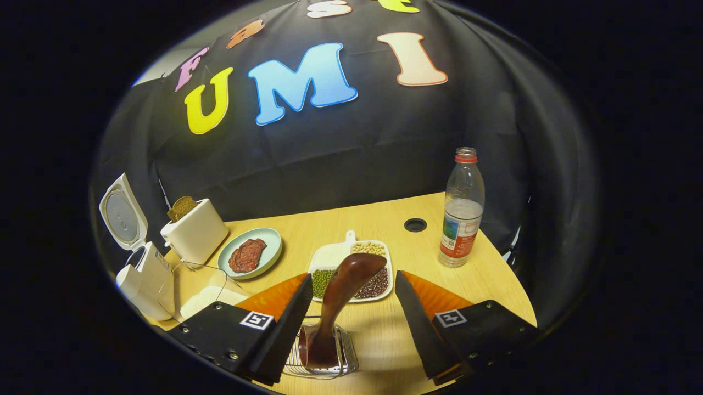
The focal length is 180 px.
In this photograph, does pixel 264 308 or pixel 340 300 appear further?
pixel 340 300

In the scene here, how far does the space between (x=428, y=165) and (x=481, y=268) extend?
1.260 feet

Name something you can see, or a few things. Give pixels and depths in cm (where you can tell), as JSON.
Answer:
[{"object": "dark wooden spoon", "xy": [341, 299], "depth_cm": 10.9}, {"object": "water bottle", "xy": [461, 208]}, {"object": "wooden table", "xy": [483, 274], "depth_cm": 21.8}, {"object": "cooker", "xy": [144, 278]}, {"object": "white toaster", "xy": [195, 237]}, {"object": "wire chopstick holder", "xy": [345, 359]}]

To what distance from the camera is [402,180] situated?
1.769 feet

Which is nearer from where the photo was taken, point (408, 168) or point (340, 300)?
point (340, 300)

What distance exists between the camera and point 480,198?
19.7 centimetres

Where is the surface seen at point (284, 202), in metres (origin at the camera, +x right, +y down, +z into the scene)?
(-0.246, 0.005, 0.602)

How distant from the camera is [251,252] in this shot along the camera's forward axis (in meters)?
0.388

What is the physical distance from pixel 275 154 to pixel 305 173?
0.127m

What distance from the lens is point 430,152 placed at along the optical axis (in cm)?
48.9

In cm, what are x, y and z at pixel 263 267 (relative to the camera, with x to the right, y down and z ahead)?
(-19.4, 16.6, 32.4)

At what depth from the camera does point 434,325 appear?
0.205ft

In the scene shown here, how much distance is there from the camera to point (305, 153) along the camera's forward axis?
521 millimetres

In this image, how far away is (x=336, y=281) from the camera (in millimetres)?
106

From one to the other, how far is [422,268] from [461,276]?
0.075m

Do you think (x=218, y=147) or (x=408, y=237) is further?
(x=218, y=147)

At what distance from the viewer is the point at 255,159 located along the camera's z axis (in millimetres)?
534

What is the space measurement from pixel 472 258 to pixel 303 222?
453 millimetres
